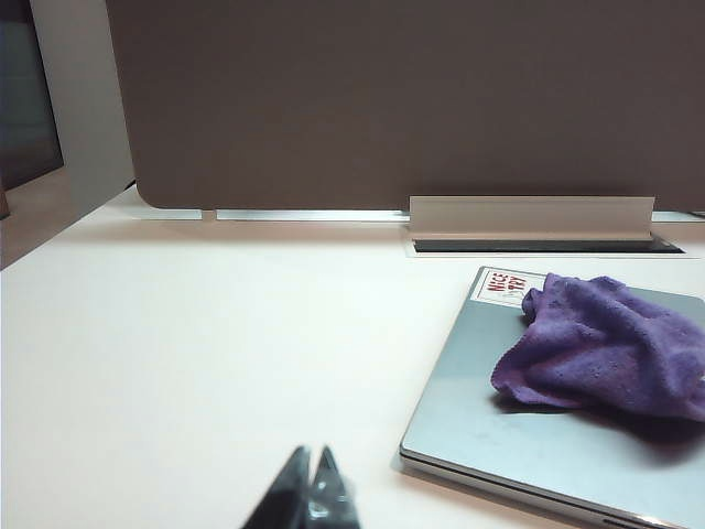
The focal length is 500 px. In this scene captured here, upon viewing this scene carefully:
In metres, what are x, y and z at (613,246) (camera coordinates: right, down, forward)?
(0.375, -0.029, 0.751)

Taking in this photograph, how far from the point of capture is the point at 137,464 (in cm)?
33.0

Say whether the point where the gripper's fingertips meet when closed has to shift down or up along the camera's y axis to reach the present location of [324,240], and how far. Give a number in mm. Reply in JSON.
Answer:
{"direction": "up", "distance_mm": 76}

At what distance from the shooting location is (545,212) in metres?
0.79

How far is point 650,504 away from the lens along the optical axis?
281 millimetres

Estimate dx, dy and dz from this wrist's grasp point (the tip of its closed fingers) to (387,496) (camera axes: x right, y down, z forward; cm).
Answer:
(2.5, 10.3, 21.2)

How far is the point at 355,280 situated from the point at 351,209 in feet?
0.78

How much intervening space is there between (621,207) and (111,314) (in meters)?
0.73

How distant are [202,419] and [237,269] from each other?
0.983 feet

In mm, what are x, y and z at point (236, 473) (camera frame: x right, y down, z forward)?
(-81, 134, 323)

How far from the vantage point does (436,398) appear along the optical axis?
0.37 m

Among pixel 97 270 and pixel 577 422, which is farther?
pixel 97 270

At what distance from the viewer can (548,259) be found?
697mm

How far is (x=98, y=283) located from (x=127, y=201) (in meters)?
0.43

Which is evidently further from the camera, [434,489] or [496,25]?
[496,25]

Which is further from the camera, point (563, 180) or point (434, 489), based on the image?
point (563, 180)

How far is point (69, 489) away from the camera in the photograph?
1.016 feet

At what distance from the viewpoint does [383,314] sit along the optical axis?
530 mm

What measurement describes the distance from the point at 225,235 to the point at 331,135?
0.23 metres

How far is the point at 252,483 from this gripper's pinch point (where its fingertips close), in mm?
249

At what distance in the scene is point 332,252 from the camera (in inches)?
27.83

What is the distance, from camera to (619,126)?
75.6 centimetres

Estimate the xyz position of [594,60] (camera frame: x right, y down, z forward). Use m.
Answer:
(0.329, -0.292, 0.712)

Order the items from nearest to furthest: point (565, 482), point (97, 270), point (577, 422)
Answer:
point (565, 482), point (577, 422), point (97, 270)

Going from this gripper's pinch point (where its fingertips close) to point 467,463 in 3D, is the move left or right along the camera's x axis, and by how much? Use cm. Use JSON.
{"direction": "right", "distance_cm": 7.4}

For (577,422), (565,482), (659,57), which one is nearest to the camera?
(565,482)

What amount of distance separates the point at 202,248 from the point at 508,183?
0.48m
